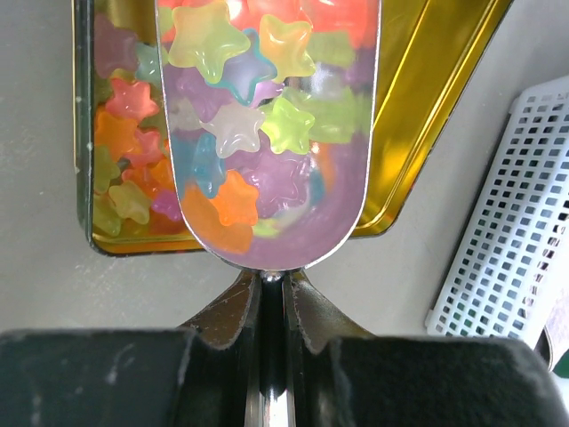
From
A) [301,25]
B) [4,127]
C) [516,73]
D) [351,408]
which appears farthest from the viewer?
[516,73]

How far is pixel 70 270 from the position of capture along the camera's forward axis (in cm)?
17.5

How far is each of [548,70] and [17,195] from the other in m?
0.484

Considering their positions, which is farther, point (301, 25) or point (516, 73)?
point (516, 73)

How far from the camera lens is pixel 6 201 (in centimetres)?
15.3

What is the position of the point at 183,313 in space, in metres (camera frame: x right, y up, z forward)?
(-0.063, -0.060, 0.216)

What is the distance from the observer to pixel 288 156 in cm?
11.3

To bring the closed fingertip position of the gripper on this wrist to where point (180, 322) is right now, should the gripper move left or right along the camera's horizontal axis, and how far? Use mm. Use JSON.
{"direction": "left", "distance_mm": 61}

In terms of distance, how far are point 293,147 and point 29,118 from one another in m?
0.121

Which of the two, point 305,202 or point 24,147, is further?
point 24,147

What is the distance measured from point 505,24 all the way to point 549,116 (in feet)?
0.304

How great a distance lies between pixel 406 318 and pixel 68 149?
12.90 inches

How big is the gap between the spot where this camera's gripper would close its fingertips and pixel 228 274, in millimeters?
85

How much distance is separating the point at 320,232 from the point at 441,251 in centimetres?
28.3

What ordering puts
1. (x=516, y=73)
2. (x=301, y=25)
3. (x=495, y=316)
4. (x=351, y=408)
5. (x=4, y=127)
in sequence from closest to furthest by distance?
(x=351, y=408) < (x=301, y=25) < (x=4, y=127) < (x=495, y=316) < (x=516, y=73)

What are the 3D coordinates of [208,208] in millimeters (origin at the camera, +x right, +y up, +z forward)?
(-25, 3, 115)

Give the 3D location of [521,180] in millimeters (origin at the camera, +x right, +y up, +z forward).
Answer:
(216, 33, 314)

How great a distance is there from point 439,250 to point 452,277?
3.1 cm

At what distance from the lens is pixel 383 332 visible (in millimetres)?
340

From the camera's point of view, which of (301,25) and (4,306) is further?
(4,306)

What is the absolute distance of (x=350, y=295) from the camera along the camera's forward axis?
298mm

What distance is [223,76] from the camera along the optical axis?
0.349ft

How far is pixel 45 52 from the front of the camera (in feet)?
0.481

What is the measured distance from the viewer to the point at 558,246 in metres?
0.270

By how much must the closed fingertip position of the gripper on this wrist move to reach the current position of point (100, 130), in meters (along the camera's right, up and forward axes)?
(-0.079, 0.059, 0.005)

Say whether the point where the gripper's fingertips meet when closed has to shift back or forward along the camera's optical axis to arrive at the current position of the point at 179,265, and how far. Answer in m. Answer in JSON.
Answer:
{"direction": "forward", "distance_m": 0.057}

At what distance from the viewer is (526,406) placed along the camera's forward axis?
3.1cm
